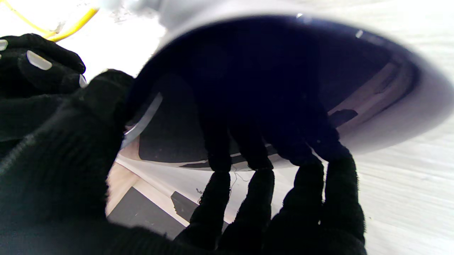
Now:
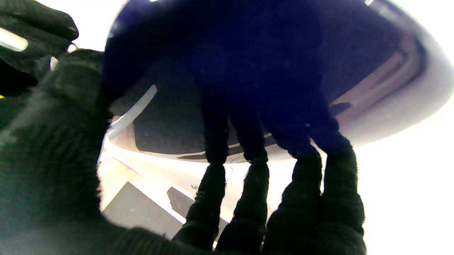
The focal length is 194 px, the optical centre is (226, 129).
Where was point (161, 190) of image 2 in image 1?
[165, 194]
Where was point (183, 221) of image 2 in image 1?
[187, 224]
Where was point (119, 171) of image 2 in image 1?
[123, 176]
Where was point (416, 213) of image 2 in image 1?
[418, 213]
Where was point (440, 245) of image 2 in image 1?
[444, 246]
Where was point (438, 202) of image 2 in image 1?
[440, 202]
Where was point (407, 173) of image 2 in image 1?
[407, 174]
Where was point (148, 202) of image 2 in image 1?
[152, 206]
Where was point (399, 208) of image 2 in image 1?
[401, 209]
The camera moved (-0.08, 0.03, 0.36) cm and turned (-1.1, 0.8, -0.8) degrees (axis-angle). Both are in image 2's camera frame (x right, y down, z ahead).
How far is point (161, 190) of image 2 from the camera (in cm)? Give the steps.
Same point in image 1: (165, 194)
Lens distortion: small
Without the rotation = (165, 194) rotated by (1.1, -0.8, 0.8) degrees = (162, 189)
Disparity in x = 162 - 161 = 1 px, too small to triangulate
Depth ≈ 61.9 cm
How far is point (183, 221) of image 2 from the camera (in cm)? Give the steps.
Same point in image 1: (187, 224)
Lens distortion: small
Without the rotation = (187, 224) rotated by (1.1, -0.8, 0.8) degrees = (183, 219)
Disparity in y = 219 - 221 = -2 px, too small to triangulate
Depth ≈ 52.1 cm
